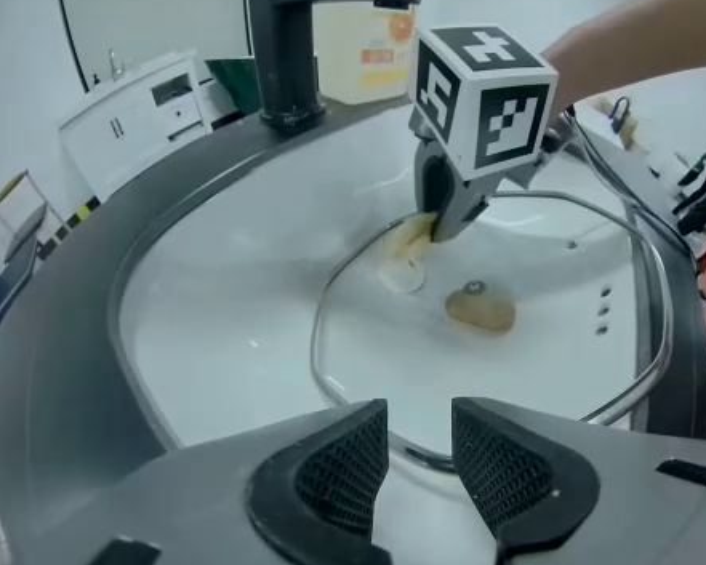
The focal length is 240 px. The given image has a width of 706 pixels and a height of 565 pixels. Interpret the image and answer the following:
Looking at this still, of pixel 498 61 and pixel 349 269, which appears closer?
pixel 498 61

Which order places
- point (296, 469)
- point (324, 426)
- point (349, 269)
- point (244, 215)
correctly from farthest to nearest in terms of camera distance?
point (349, 269) > point (244, 215) > point (324, 426) > point (296, 469)

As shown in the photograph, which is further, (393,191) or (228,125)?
(393,191)

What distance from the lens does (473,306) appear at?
210 mm

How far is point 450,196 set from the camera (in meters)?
0.20

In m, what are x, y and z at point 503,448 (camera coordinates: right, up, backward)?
(0.047, -0.058, -0.062)

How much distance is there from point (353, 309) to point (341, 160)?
161 millimetres

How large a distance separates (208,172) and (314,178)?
0.10 metres

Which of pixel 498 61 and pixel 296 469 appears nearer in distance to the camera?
pixel 296 469

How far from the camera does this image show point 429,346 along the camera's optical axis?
0.720 feet

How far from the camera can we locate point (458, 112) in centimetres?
11.1

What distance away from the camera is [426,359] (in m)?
0.21

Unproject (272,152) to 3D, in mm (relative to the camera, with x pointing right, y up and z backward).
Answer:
(-71, 107, -194)

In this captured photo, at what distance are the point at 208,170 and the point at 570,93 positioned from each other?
0.972ft

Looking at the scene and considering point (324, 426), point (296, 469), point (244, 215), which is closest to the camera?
point (296, 469)

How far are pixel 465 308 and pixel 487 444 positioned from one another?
0.530 ft

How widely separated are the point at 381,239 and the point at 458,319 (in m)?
0.15

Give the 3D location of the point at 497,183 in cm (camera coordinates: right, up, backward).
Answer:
(11.1, 8.1, -16.2)

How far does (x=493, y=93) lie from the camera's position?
0.09 metres

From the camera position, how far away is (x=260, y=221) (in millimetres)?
219

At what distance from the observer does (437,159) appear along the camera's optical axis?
205mm

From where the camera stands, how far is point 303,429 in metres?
0.08

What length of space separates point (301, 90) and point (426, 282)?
241mm
